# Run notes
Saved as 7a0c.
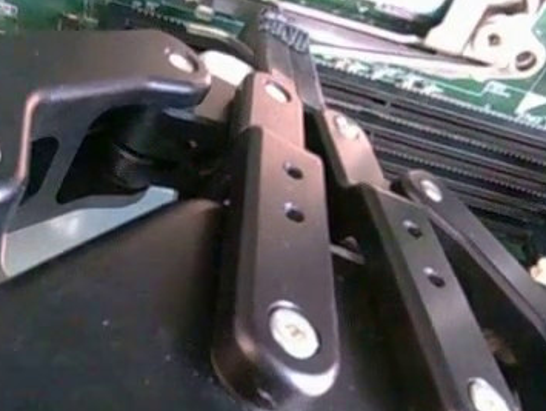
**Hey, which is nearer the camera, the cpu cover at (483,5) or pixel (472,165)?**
the cpu cover at (483,5)

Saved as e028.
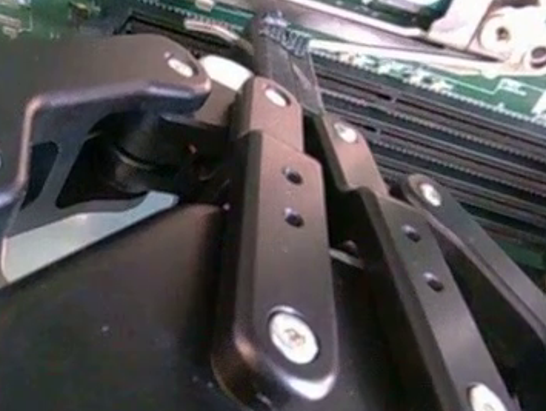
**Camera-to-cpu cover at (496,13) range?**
~0.142m

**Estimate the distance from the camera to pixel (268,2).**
~0.151m

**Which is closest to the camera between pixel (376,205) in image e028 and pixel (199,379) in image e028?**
pixel (199,379) in image e028

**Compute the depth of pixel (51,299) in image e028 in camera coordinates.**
~0.059m

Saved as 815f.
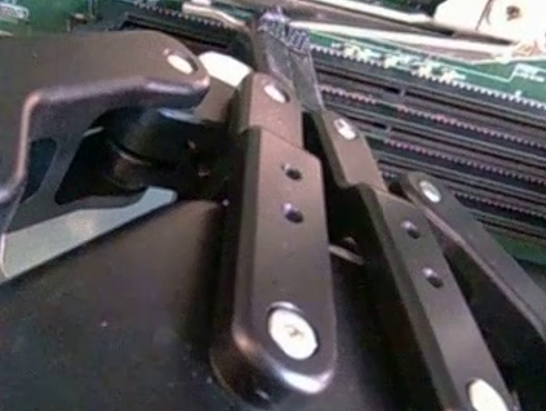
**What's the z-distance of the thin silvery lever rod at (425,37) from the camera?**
~0.145m

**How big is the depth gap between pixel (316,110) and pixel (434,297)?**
~0.039m

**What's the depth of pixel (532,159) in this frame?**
~0.159m

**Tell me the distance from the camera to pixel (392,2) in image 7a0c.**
~0.145m

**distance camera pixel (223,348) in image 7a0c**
~0.062m

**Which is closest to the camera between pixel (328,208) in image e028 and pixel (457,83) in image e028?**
pixel (328,208) in image e028

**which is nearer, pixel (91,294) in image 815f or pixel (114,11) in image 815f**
pixel (91,294) in image 815f

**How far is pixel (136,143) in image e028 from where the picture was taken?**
~0.105m

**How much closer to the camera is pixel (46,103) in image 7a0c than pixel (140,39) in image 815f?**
0.023m

